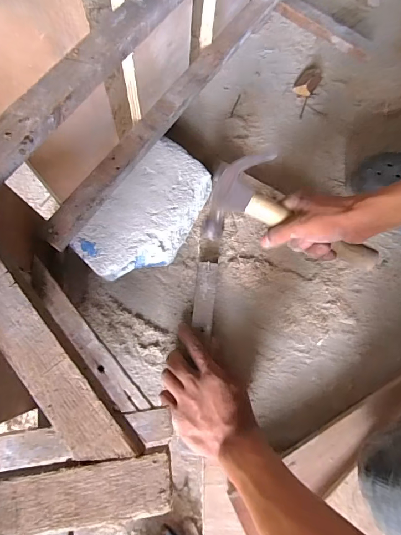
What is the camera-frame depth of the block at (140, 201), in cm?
50.1
